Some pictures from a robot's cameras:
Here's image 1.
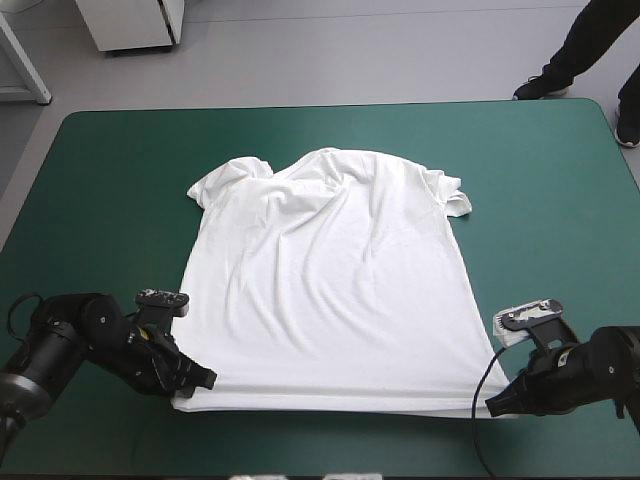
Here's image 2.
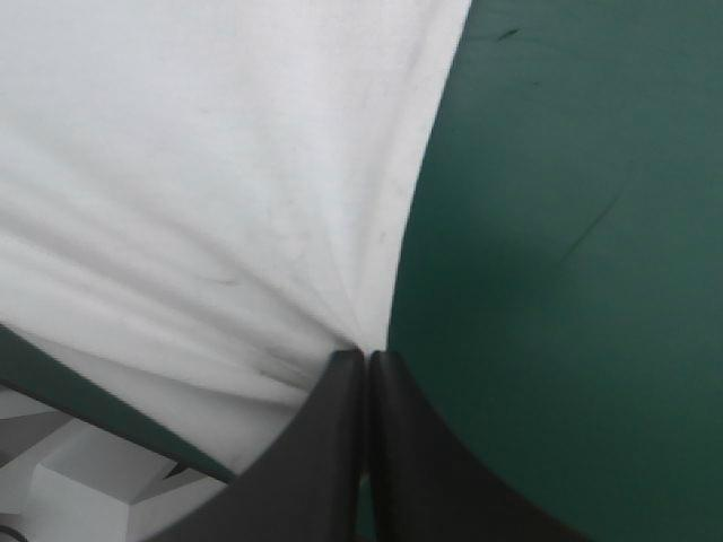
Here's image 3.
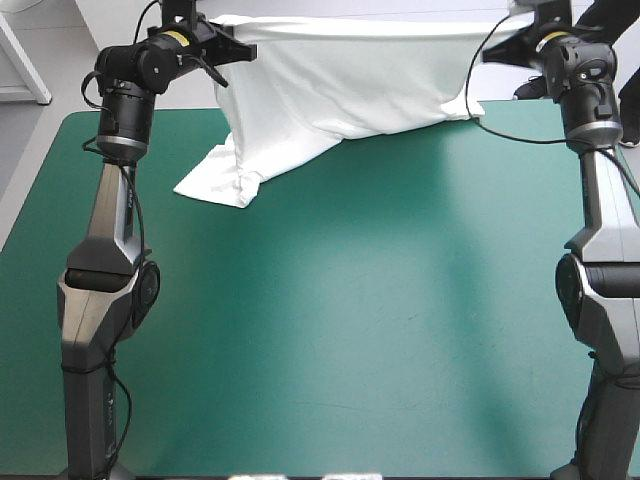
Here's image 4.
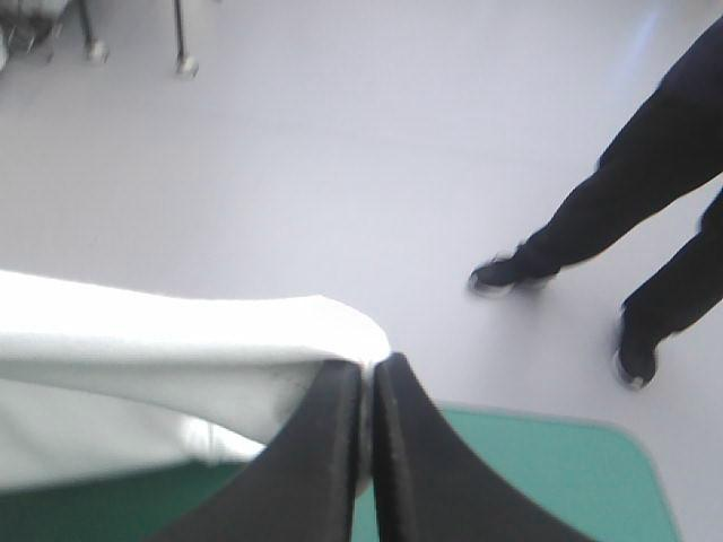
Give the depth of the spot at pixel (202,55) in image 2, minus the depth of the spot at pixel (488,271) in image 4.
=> -1091 millimetres
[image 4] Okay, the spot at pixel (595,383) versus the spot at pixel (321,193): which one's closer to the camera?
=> the spot at pixel (595,383)
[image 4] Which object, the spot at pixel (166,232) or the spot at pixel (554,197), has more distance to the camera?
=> the spot at pixel (554,197)
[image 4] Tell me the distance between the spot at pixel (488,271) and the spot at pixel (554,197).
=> approximately 444 millimetres
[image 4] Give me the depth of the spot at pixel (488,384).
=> approximately 1098 millimetres
